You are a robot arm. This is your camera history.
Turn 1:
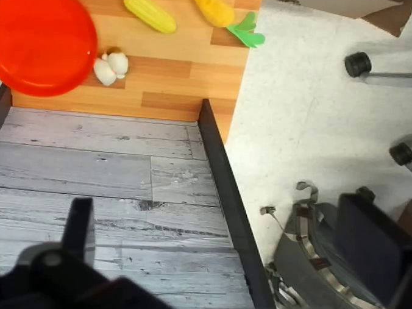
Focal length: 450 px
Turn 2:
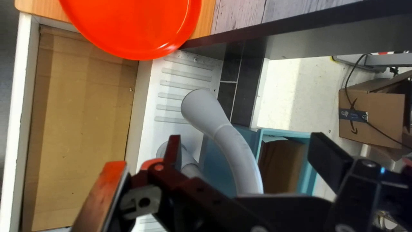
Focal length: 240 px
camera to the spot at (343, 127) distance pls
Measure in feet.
5.1 ft from the camera.
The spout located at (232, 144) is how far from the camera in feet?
Estimated at 0.7 ft.
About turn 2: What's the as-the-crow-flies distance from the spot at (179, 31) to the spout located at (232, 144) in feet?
Estimated: 0.7 ft.
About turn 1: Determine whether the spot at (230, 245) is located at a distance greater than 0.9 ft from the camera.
yes
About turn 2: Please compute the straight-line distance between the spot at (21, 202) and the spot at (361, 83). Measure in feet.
Best guess: 6.2 ft.
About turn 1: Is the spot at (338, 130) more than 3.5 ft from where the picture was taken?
yes
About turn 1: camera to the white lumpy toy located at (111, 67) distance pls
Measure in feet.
Looks like 2.3 ft.
